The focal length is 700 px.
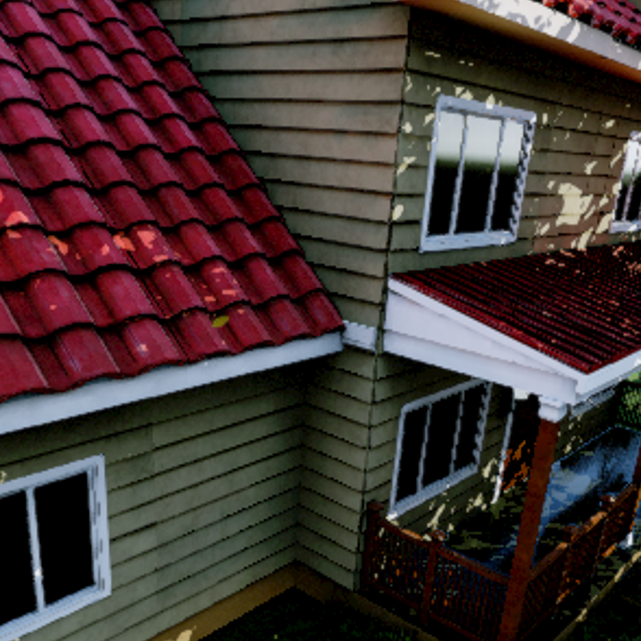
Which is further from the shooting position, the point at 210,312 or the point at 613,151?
the point at 613,151

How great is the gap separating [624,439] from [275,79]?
921cm

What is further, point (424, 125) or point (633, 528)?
point (633, 528)

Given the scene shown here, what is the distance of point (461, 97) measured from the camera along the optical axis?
6986mm

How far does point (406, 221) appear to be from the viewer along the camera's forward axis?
6754mm

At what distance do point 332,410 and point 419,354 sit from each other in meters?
1.26

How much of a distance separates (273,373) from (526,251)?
3.69 metres

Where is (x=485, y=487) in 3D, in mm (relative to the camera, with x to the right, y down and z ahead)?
(2294, 2351, 9453)

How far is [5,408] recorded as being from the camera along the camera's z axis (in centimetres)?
453

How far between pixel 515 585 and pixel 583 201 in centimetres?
562

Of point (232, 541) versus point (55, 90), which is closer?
point (55, 90)

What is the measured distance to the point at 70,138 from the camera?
6307 millimetres

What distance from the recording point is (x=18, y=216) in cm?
533

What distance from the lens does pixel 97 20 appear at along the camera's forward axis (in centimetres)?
756

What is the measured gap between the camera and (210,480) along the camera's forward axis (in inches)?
265

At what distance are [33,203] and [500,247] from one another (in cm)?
502

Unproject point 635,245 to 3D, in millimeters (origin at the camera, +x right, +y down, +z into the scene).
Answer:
(4955, -1108, 11236)

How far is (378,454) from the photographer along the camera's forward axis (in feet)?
23.7

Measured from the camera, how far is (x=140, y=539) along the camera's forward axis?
6.18 m

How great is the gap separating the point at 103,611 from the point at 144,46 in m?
5.71

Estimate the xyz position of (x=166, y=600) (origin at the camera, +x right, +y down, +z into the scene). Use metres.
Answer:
(-1.52, 2.78, 6.56)

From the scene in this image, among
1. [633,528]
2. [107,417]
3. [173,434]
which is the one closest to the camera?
[107,417]

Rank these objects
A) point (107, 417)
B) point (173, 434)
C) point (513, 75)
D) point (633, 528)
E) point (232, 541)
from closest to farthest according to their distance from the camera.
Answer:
point (107, 417) < point (173, 434) < point (232, 541) < point (513, 75) < point (633, 528)
